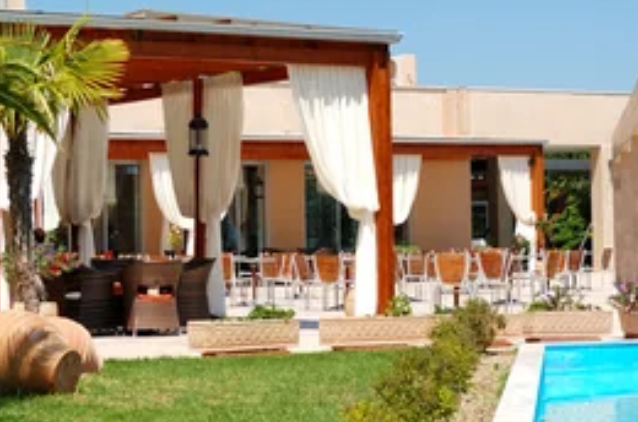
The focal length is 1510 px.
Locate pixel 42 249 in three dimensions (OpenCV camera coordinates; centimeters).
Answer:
(-307, 42, 1709)

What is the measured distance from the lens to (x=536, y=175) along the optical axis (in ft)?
95.5

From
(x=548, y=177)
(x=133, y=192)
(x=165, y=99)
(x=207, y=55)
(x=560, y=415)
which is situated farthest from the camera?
(x=548, y=177)

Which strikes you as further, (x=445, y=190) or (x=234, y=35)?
(x=445, y=190)

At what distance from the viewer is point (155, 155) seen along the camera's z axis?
26.0 m

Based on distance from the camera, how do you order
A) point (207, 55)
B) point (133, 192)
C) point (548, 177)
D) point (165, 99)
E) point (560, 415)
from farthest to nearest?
point (548, 177) → point (133, 192) → point (165, 99) → point (207, 55) → point (560, 415)

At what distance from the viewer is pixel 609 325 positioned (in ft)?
50.4

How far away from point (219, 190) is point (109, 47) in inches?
182

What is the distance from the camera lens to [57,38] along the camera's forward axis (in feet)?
50.8

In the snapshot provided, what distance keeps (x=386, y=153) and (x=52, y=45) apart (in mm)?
3992

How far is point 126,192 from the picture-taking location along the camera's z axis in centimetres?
2850

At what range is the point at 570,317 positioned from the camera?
15205 millimetres

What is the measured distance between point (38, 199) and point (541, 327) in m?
7.92

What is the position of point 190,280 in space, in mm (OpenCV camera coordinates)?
(-1415, 770, 16791)

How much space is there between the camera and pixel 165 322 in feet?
54.0

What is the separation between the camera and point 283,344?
14.8 m

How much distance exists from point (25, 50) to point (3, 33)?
1938 mm

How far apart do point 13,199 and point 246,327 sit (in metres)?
2.49

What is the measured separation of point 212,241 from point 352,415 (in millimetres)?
11344

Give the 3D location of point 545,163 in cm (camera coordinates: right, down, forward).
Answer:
(515, -108, 3395)

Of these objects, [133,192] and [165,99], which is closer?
[165,99]

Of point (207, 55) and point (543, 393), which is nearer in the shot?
point (543, 393)

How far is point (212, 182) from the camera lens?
60.5 feet
